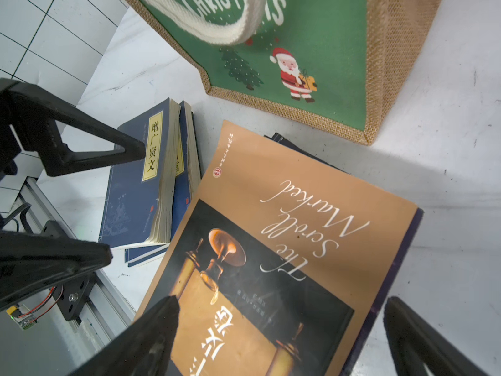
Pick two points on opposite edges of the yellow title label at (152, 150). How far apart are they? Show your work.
True span ~ 9.0 cm
Opposite edges: (149, 179), (156, 114)
Apparent span = sqrt((156 - 149)**2 + (179 - 114)**2) = 65 px
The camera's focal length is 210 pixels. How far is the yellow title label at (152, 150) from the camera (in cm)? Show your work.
Distance = focal length * true span / apparent span = 210 * 9.0 / 65 = 29.1 cm
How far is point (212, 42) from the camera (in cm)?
16.0
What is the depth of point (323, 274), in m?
0.124
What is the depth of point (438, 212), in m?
0.175
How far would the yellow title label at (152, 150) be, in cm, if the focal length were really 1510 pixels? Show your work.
Distance = focal length * true span / apparent span = 1510 * 9.0 / 65 = 209.1 cm
